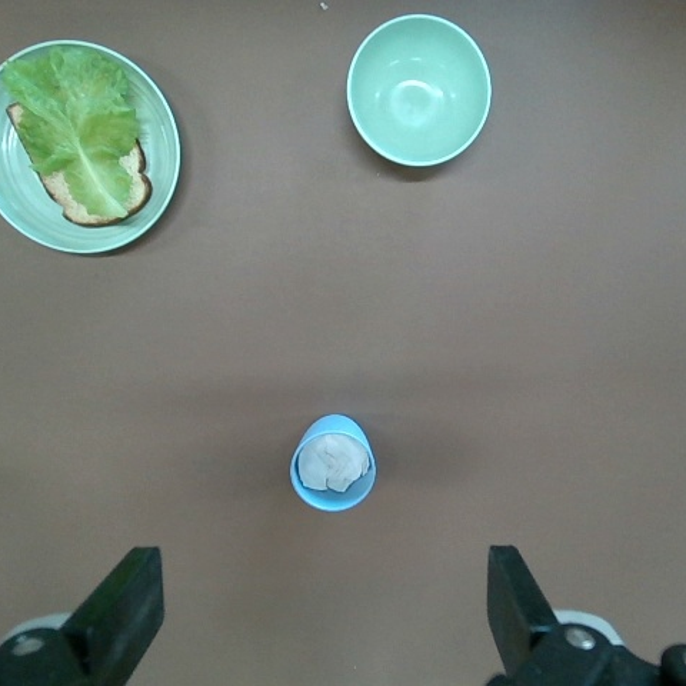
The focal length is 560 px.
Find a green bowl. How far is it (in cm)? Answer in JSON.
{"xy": [419, 77], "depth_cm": 54.4}
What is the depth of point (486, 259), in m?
0.590
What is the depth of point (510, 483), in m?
0.630
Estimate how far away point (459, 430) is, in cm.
61.9
